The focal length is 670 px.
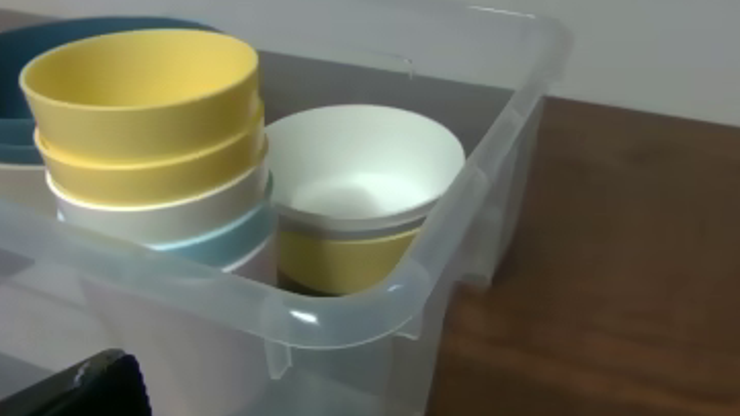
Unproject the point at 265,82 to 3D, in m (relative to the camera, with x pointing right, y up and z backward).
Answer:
(-0.069, 0.085, -0.460)

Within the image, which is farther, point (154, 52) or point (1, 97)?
point (1, 97)

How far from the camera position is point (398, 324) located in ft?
0.545

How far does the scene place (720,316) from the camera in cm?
35.0

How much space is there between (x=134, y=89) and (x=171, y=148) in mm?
55

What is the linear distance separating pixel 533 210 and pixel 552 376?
14.6 centimetres

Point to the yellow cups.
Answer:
(142,103)

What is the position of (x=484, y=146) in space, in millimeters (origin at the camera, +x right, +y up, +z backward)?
(42, 22, -237)

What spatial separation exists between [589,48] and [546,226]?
0.213 metres

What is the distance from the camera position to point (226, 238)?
242 mm

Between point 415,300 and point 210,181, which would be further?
point 210,181

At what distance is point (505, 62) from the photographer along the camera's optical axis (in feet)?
1.261

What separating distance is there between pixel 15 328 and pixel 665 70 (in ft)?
1.633

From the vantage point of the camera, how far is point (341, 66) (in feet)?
1.406

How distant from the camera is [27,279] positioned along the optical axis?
0.226 m

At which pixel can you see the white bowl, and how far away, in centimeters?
(359, 185), 39.3 centimeters

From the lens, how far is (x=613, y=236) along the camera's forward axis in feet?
1.357

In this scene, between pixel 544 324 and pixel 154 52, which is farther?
pixel 544 324

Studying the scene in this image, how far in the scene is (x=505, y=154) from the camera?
0.242 metres
